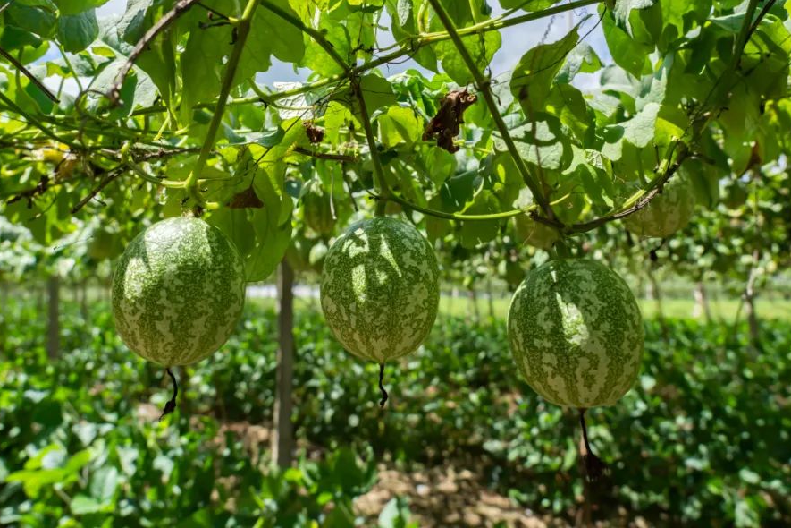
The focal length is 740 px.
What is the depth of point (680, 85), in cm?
123.1
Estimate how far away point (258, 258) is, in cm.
119.6
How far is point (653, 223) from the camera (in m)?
1.343
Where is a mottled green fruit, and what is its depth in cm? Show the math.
Location: (576, 333)
Opposite edges: (551, 261), (601, 404)
Apparent size = √((601 - 551)² + (404 - 261)²) = 151 px
Physical size ≈ 19.7 cm
Depth = focal length · physical size / apparent size = 740 · 19.7 / 151 = 96.5 cm
